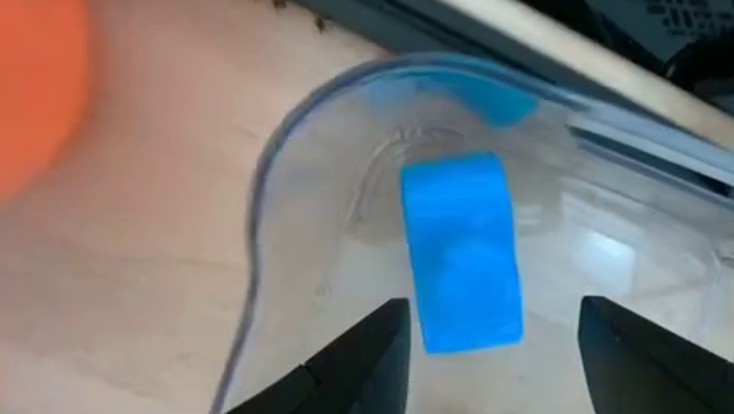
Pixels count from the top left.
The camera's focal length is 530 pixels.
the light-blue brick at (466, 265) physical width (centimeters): 2.8
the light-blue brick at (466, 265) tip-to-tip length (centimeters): 5.6
